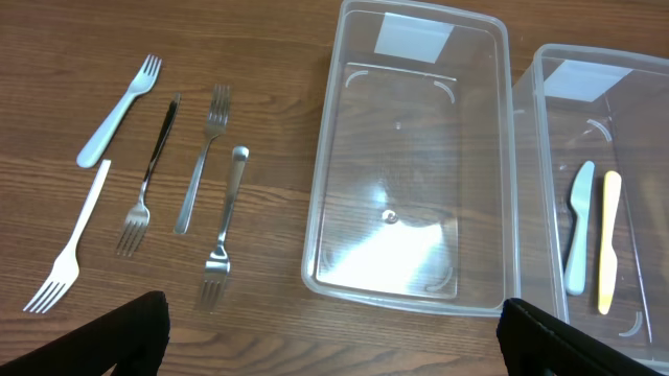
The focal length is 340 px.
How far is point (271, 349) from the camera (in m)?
0.340
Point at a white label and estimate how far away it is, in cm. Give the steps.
Pixel: (412, 37)
Endpoints: (380, 32), (444, 44)
Apparent size = sqrt((444 - 380)^2 + (44 - 32)^2) = 65 px
True size: about 8.0 cm
Depth = focal length * true size / apparent size = 340 * 8.0 / 65 = 41.8 cm
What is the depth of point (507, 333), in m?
0.091
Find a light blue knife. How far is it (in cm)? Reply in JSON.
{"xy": [581, 189], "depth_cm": 41.3}
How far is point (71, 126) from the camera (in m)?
0.397
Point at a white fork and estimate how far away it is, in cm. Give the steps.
Pixel: (142, 83)
Endpoints: (82, 166), (159, 58)
Apparent size = sqrt((159 - 82)^2 + (166 - 58)^2) = 133 px
True size: about 16.4 cm
Depth = focal length * true size / apparent size = 340 * 16.4 / 133 = 41.9 cm
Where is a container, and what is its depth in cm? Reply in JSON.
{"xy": [591, 92], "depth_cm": 43.0}
